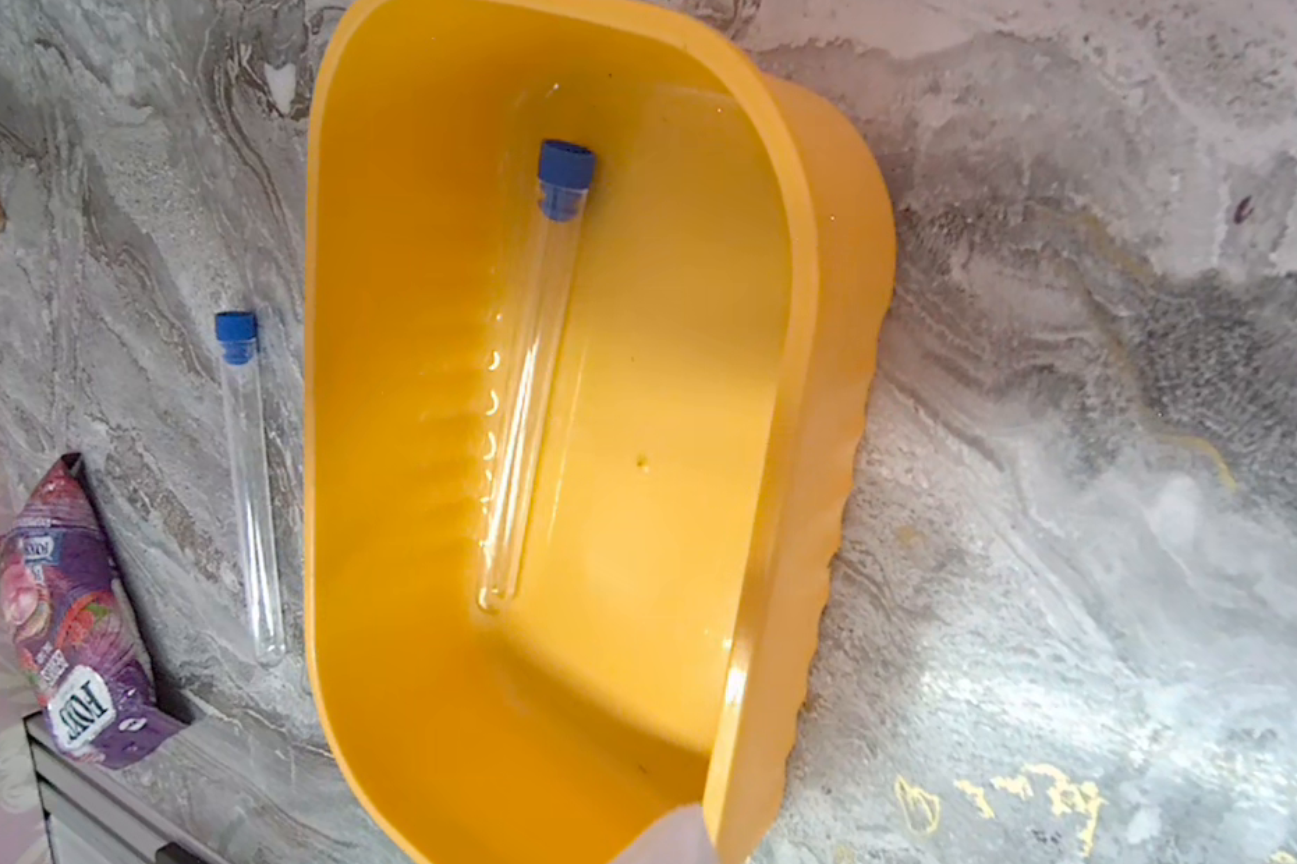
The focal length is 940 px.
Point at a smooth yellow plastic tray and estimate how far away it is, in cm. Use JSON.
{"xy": [591, 708], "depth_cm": 33.0}
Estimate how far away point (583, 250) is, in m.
0.292
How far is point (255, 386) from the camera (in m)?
0.426
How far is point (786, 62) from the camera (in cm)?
24.5
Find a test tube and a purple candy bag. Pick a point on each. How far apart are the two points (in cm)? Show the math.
Test tube: at (545, 279), depth ≈ 29.6 cm
Purple candy bag: at (52, 558), depth ≈ 53.4 cm
Difference in the image plane ≈ 34.6 cm
Depth difference = 53.4 − 29.6 = 23.8 cm
Distance = √(difference in the image plane² + depth difference²) = √(34.6² + 23.8²) = 42.0 cm
